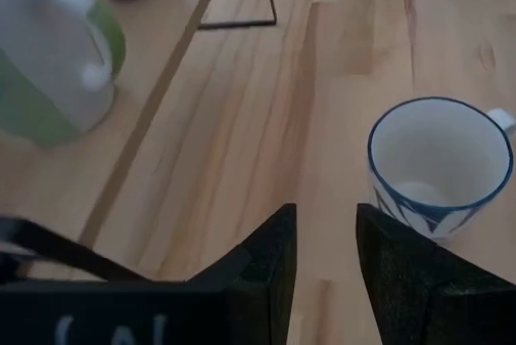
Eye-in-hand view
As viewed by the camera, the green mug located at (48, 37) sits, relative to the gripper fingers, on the left.
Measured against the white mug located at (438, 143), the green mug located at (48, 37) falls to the left in the image.
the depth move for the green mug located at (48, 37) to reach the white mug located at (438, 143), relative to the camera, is farther
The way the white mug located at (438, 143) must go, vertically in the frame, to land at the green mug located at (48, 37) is up.
